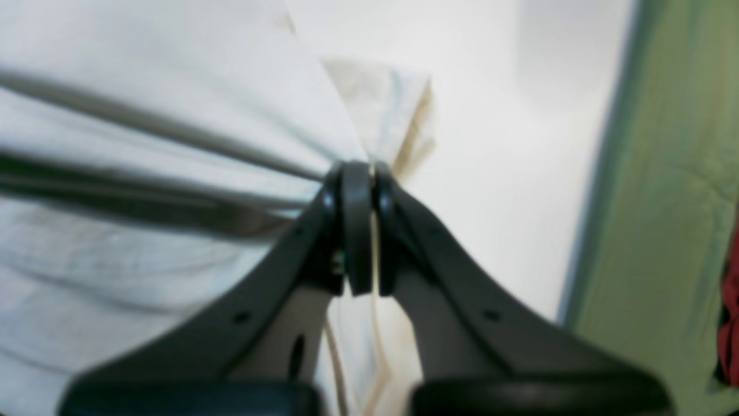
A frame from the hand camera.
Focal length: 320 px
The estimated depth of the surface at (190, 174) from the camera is 12.6 centimetres.
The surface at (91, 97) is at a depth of 11.4 centimetres.
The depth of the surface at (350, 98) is 14.8 centimetres.
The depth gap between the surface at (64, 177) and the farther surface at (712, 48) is 12.9 centimetres.
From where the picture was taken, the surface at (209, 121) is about 12.5 centimetres away.
